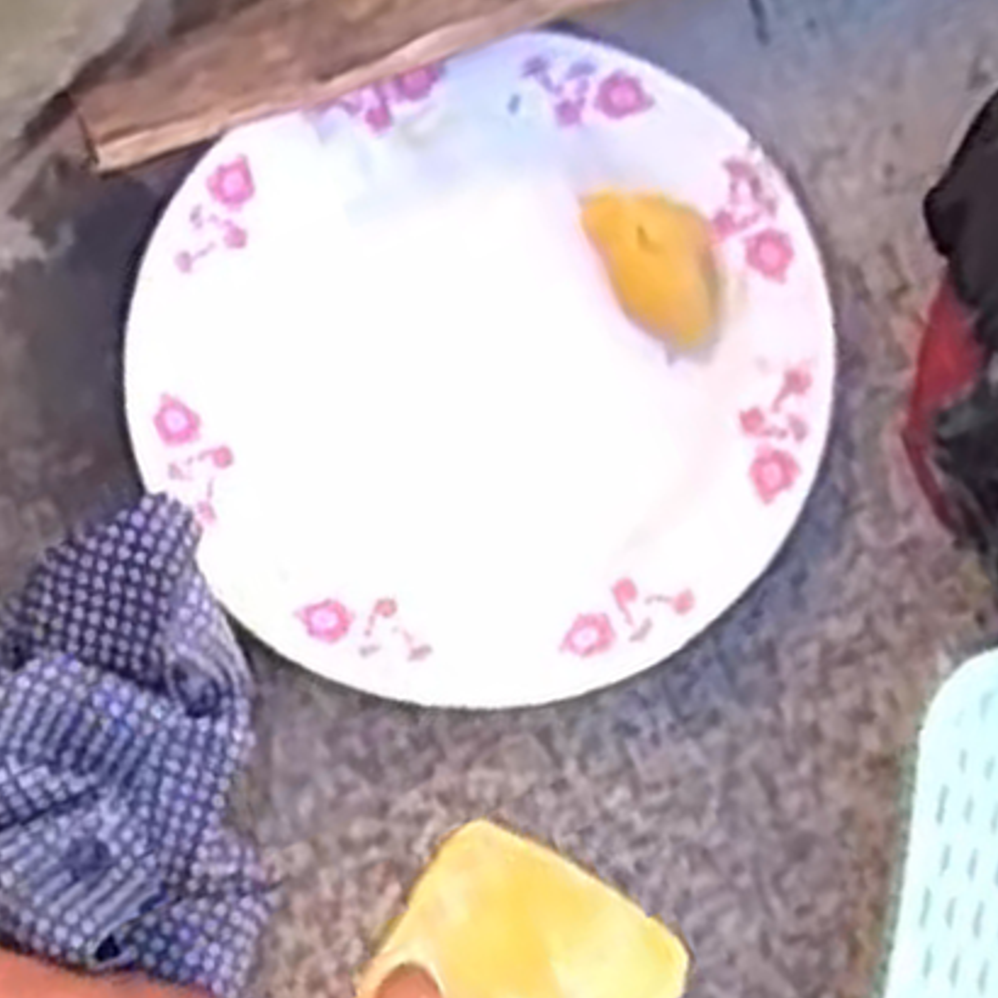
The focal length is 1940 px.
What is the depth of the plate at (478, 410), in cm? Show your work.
Edge pixels: (120, 370), (835, 370)
True span ≈ 18.2 cm
Apparent span = 835 − 120 = 715 px
Depth = focal length × true span / apparent span = 1940 × 18.2 / 715 = 49.4 cm
